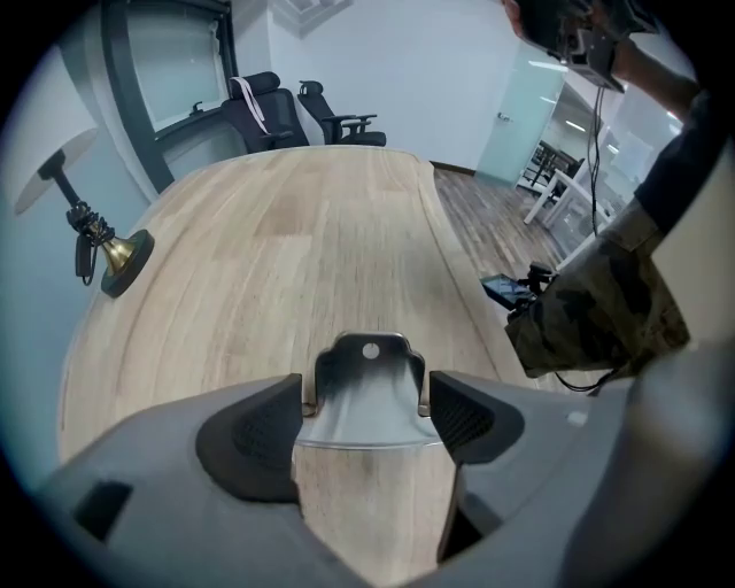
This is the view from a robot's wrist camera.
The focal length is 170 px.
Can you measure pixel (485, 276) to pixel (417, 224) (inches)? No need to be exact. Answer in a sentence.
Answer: Pixel (417, 224) lies at a distance from pixel (485, 276) of about 47 inches.
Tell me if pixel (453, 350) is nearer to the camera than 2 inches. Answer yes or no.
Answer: no
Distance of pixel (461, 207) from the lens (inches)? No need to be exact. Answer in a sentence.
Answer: Looking through the camera, pixel (461, 207) is about 62 inches away.
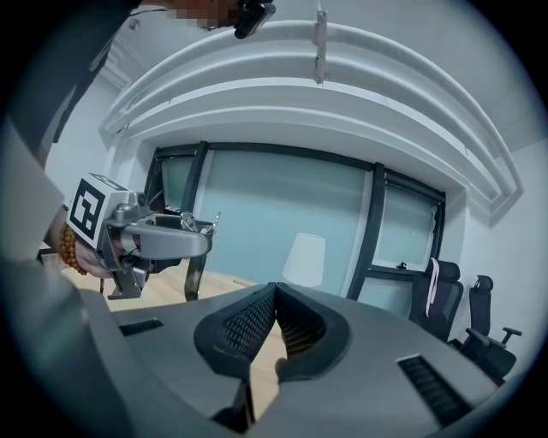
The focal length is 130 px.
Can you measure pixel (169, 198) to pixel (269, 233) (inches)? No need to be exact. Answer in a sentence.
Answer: Pixel (269, 233) lies at a distance from pixel (169, 198) of about 58 inches.
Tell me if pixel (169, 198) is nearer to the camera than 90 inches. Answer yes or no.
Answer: yes
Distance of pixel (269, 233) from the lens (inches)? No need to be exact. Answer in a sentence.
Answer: Looking through the camera, pixel (269, 233) is about 42 inches away.
